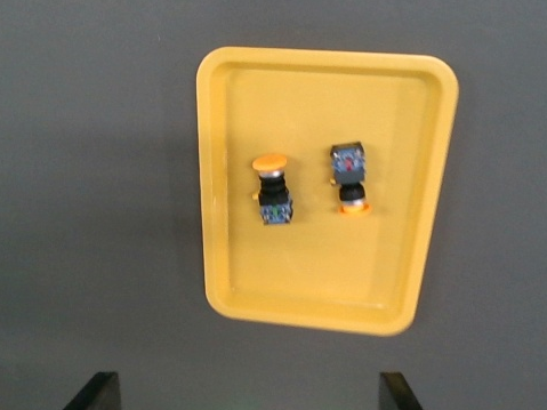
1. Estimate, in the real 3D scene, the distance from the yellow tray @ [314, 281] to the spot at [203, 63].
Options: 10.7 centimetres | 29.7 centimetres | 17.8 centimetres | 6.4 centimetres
29.7 centimetres
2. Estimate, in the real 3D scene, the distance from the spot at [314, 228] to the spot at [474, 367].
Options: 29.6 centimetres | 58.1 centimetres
29.6 centimetres
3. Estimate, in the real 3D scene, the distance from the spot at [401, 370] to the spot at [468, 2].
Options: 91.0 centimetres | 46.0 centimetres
46.0 centimetres
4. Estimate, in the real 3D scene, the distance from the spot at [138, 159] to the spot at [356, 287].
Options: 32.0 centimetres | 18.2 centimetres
32.0 centimetres
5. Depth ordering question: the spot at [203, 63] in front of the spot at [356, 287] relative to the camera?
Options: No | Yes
Yes
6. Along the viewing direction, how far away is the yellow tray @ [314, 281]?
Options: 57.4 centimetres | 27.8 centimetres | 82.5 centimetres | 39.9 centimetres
57.4 centimetres
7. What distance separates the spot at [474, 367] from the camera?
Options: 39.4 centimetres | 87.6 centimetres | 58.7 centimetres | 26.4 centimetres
58.7 centimetres
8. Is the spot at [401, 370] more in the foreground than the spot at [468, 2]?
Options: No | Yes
No
